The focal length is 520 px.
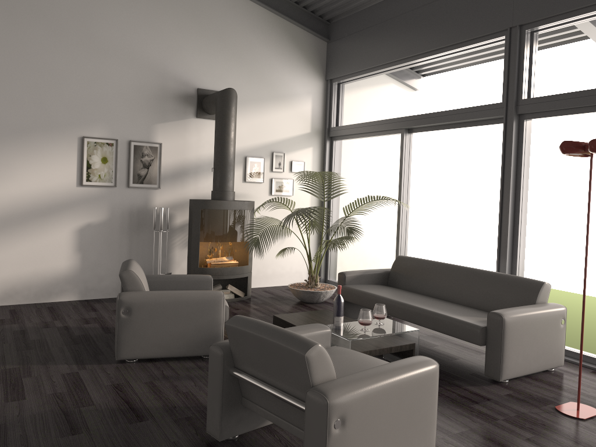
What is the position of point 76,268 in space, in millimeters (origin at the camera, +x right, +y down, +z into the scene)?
(-2598, 757, 6051)

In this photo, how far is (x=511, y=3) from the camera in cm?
503

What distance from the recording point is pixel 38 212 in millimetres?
5815

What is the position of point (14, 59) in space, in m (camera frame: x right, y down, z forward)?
(-3.09, -1.57, 5.63)

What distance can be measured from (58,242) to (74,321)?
1203 millimetres

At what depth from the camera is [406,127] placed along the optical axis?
20.7ft

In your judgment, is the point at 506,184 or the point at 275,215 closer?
the point at 506,184

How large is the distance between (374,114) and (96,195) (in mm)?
4428

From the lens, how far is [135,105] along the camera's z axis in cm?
633

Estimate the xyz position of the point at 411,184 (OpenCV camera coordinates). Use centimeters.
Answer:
(192, -33, 876)

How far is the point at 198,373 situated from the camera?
3831mm

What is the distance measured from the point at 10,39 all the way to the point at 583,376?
644 centimetres

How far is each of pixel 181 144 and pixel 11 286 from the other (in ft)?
8.34

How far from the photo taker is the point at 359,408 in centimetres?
226

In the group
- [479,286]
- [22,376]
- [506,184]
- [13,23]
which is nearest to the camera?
[22,376]

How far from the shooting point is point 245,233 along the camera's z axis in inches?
252

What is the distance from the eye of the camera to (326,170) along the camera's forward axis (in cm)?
773

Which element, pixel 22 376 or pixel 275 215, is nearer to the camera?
pixel 22 376

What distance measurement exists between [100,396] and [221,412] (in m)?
1.07

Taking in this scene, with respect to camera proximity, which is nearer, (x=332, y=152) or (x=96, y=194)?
(x=96, y=194)

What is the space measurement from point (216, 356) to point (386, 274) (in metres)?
3.32

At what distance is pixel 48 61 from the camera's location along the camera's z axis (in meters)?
5.81

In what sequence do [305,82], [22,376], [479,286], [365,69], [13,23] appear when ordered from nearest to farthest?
[22,376], [479,286], [13,23], [365,69], [305,82]
